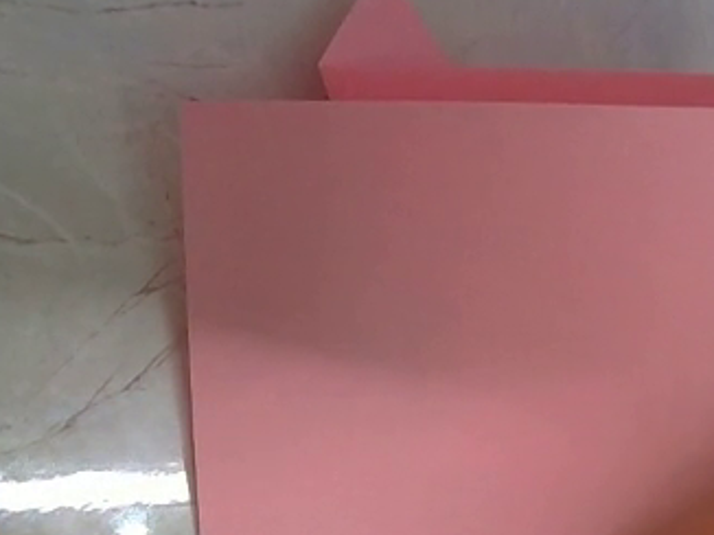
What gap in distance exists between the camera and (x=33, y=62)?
0.089 m

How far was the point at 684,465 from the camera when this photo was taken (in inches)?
5.63

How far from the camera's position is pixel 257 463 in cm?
11.7

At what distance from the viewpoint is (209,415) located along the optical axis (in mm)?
112

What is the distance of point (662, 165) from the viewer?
0.115m

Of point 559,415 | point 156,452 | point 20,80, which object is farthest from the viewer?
point 559,415

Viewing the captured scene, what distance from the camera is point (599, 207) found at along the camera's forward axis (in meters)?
0.115

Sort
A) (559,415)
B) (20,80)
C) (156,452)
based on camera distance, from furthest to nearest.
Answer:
(559,415)
(156,452)
(20,80)

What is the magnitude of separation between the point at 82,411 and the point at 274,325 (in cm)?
2.6

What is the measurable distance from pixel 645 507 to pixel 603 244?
54mm

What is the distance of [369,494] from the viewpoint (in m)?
0.126

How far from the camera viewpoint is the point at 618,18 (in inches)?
5.50

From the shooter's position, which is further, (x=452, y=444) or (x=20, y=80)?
(x=452, y=444)

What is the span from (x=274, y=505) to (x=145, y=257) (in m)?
0.042

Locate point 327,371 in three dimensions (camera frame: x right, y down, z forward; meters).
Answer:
(-0.004, 0.014, 0.115)

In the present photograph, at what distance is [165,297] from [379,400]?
3.4 cm

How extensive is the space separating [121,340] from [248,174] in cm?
2.5

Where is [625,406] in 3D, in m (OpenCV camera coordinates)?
(0.042, 0.022, 0.133)

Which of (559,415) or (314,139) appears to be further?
(559,415)

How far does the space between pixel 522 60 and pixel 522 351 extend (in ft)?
0.141

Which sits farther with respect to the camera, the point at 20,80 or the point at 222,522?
the point at 222,522

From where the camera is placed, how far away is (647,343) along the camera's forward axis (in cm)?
12.8

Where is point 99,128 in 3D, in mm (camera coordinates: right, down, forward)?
(-28, -15, 95)
